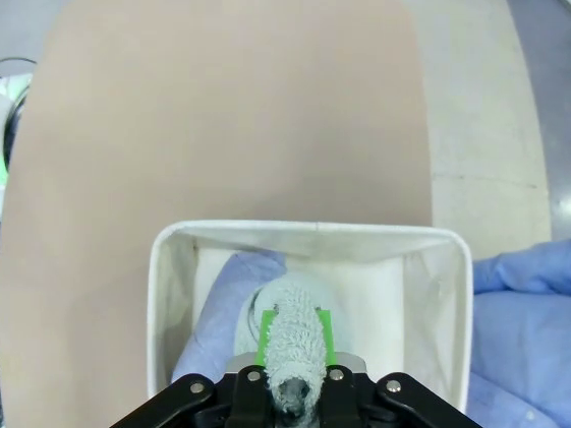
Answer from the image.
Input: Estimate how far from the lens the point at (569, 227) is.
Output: About 141.3 cm.
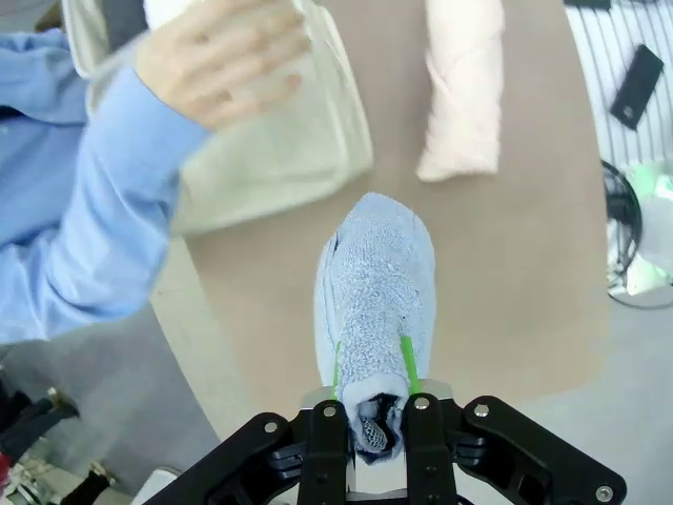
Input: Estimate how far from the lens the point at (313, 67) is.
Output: About 31.8 cm.
